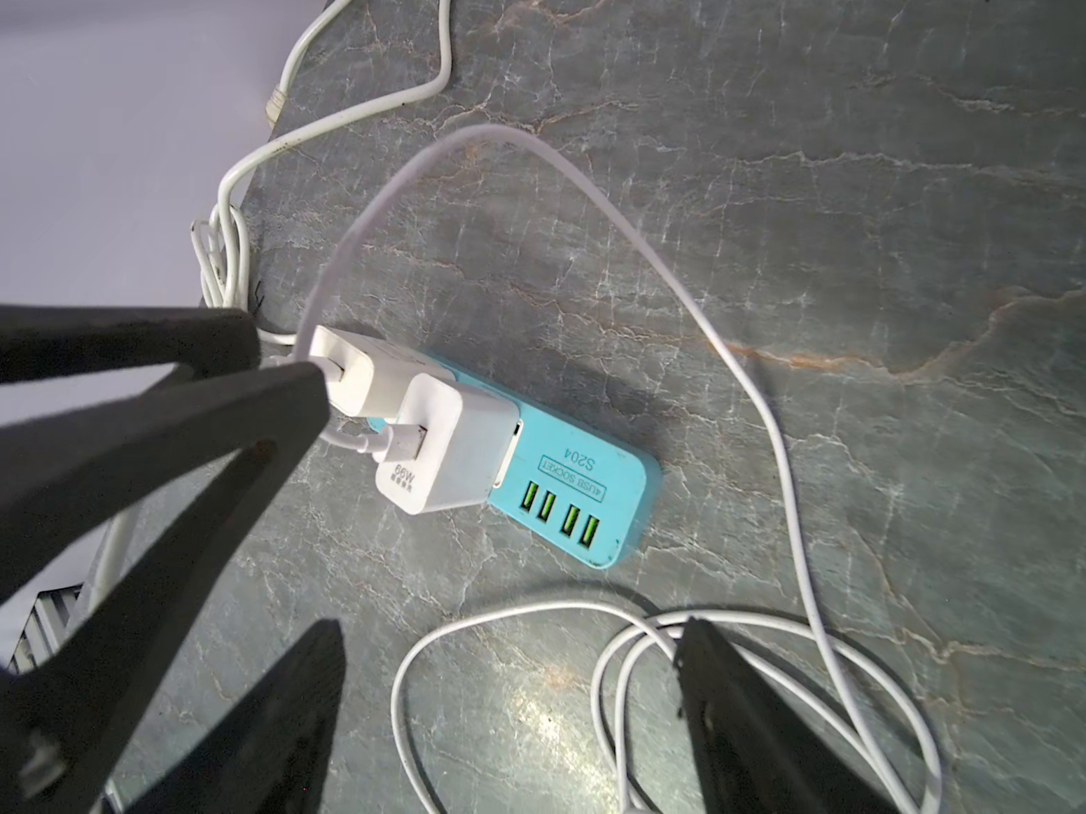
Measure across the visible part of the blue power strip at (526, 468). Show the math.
Actual size ≈ 4.8 cm
Opposite edges: (506, 514), (553, 411)
Size in the image = √((553 − 506)² + (514 − 411)²) = 113 px
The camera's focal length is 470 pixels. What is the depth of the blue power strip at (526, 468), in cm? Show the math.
Depth = focal length × actual size / size in the image = 470 × 4.8 / 113 = 20.0 cm
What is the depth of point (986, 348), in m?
0.17
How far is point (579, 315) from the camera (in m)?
0.24
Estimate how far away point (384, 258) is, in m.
0.31
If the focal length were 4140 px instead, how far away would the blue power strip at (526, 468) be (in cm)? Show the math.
Depth = focal length × actual size / size in the image = 4140 × 4.8 / 113 = 175.9 cm
